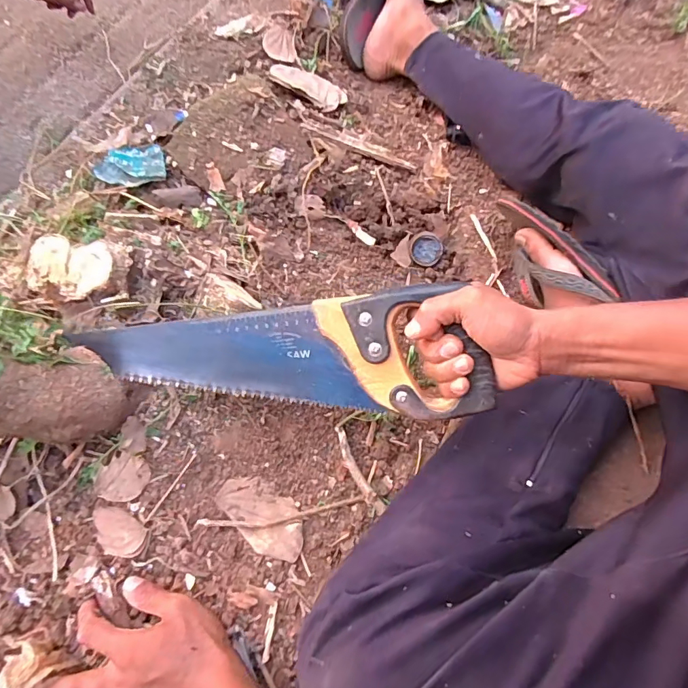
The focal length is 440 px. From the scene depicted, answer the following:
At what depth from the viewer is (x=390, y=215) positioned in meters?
0.57

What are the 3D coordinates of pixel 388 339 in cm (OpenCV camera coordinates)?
(3.7, -0.4, 36.1)

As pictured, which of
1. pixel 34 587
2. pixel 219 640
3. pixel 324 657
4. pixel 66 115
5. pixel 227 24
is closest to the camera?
pixel 324 657

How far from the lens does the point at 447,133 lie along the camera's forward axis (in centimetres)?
60.1

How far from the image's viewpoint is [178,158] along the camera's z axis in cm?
56.1

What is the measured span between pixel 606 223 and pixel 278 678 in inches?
21.51

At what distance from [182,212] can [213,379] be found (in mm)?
265

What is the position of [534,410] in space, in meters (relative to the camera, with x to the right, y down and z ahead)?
(0.187, 0.066, 0.434)

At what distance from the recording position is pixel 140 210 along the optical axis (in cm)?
55.3

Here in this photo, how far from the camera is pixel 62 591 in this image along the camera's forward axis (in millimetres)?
385

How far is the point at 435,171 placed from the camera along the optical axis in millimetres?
577

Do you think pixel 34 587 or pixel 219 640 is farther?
pixel 34 587

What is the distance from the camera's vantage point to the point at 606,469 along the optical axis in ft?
1.49

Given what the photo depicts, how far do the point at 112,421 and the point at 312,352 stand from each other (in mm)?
202

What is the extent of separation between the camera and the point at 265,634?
0.38 metres

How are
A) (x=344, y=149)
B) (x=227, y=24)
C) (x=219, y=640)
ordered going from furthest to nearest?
(x=227, y=24) > (x=344, y=149) > (x=219, y=640)

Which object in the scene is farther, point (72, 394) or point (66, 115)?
point (66, 115)

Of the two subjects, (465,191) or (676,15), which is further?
(676,15)

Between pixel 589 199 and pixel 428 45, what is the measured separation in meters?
0.33

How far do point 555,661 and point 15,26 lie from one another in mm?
1230

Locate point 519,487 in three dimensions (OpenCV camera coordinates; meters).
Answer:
(0.147, 0.120, 0.367)

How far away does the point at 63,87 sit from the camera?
789mm

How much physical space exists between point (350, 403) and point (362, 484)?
0.10m
